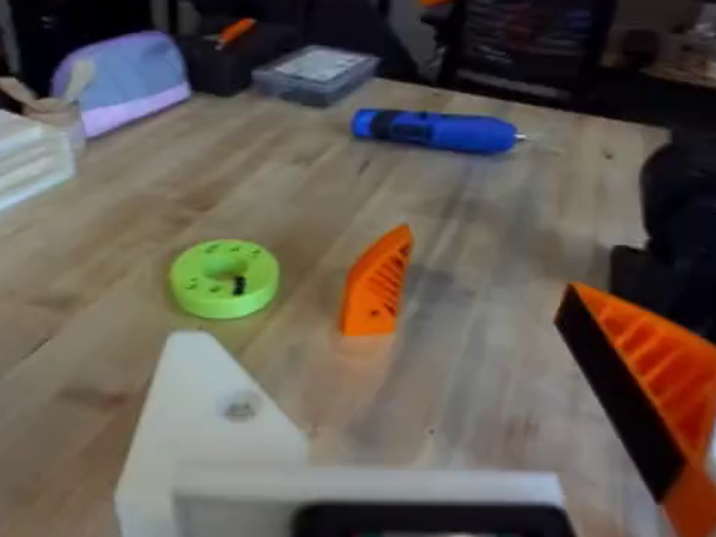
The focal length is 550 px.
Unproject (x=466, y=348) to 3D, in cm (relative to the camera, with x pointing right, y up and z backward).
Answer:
(8.2, -6.1, -42.6)

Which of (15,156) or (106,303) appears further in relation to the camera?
(15,156)

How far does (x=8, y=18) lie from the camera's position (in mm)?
2281

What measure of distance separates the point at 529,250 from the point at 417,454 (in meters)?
0.275

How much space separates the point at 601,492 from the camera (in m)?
0.338

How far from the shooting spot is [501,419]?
0.373 meters

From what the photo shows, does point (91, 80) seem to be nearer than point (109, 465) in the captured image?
No

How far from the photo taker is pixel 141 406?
34.8cm

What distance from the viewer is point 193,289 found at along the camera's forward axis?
42.0 cm

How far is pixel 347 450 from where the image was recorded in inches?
13.39

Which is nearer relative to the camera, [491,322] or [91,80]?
[491,322]

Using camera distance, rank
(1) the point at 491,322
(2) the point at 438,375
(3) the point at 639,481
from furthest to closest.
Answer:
(1) the point at 491,322
(2) the point at 438,375
(3) the point at 639,481

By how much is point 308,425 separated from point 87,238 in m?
0.295

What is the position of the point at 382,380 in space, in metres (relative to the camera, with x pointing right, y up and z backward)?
(0.016, -0.079, -0.390)

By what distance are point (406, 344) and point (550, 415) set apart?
0.356ft

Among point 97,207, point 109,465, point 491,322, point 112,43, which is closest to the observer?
point 109,465

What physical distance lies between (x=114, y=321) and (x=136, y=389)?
76 mm

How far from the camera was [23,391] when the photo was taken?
0.347 meters

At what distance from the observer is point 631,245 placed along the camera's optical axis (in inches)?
22.36

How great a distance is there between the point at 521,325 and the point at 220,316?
0.784ft

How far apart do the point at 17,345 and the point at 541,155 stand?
633 mm

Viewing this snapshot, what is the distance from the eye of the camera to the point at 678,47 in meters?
1.807

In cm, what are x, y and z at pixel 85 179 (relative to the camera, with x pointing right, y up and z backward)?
(-30.0, 9.9, -58.4)
